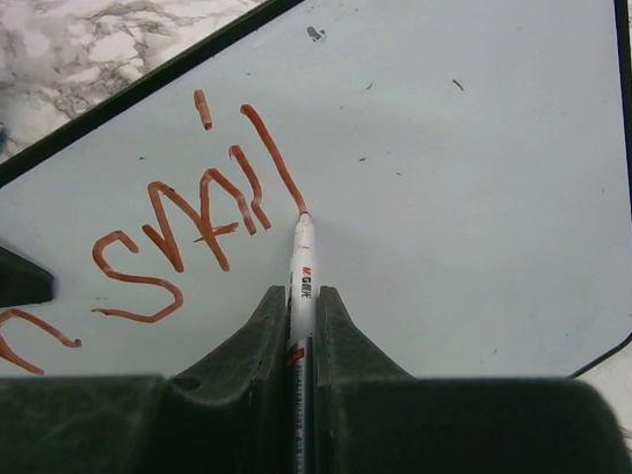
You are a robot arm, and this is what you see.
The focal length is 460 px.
I need the actual distance from the surface at column 496, row 333 to the surface at column 230, row 312, not the on-screen one.
1. 301 millimetres
2. 38 millimetres
3. 76 millimetres
4. 152 millimetres
Answer:
4
Is the surface at column 318, row 101 more in the foreground than the surface at column 348, row 355?
1. Yes
2. No
Answer:
2
Find the real distance, not the image one, between the surface at column 289, row 169 and the surface at column 269, row 48.
1. 44 millimetres
2. 25 millimetres
Answer:
1
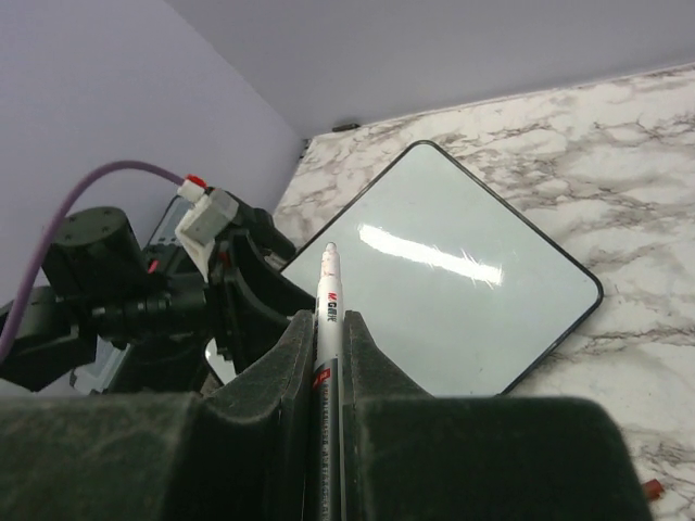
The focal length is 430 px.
I need the actual distance from the surface at column 456, row 41 to the surface at column 304, row 66, not the on-screen one.
1. 159 millimetres
2. 330 millimetres
Answer:
2
Is the surface at column 276, row 379 more in the foreground than the surface at column 456, row 41?
1. Yes
2. No
Answer:
1
Find the real distance, not the image one, between the surface at column 98, row 85 and the surface at column 453, row 337.
1. 3692 millimetres
2. 1278 millimetres
3. 2172 millimetres
4. 752 millimetres
Answer:
4
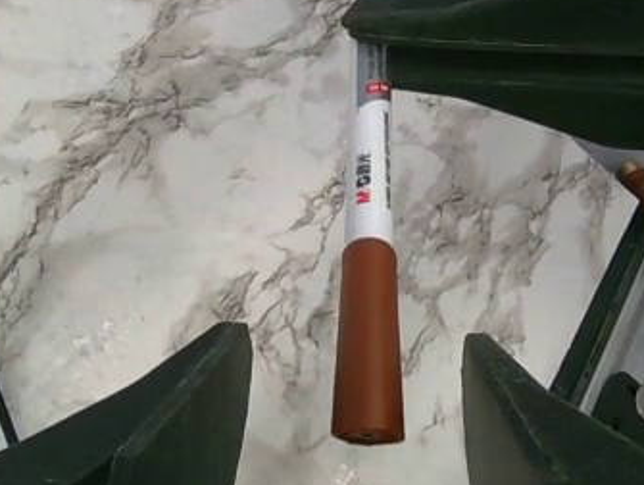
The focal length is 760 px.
I need the actual distance from the surface at column 145, row 124 to the surface at column 72, row 60, not the on-screen one.
1. 111 millimetres
2. 59 millimetres
Answer:
2
Is the surface at column 72, row 60 more in the foreground than the surface at column 106, row 464?
1. Yes
2. No
Answer:
2
Find the real distance, not the image one, between the surface at column 106, row 464 and the surface at column 579, row 210.
1. 4791 millimetres
2. 2357 millimetres
3. 570 millimetres
4. 1159 millimetres
Answer:
3
